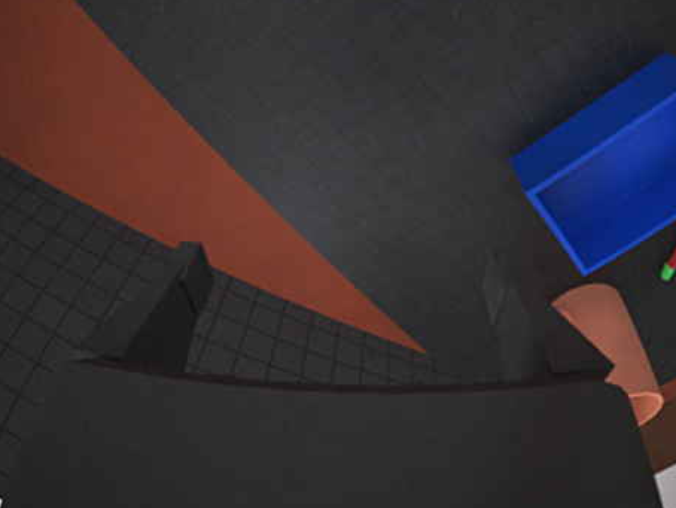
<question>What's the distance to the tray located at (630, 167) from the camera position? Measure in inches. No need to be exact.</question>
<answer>8 in</answer>
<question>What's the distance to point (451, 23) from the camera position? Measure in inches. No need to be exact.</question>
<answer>7 in</answer>
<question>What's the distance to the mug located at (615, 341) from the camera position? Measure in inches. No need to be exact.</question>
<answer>10 in</answer>
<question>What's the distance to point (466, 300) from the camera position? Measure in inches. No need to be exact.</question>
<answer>12 in</answer>
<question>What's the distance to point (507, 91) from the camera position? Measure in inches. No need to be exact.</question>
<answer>8 in</answer>
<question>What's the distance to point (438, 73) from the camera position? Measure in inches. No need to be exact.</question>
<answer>8 in</answer>
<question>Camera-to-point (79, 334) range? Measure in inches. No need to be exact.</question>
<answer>19 in</answer>
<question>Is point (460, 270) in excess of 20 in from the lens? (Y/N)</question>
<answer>N</answer>
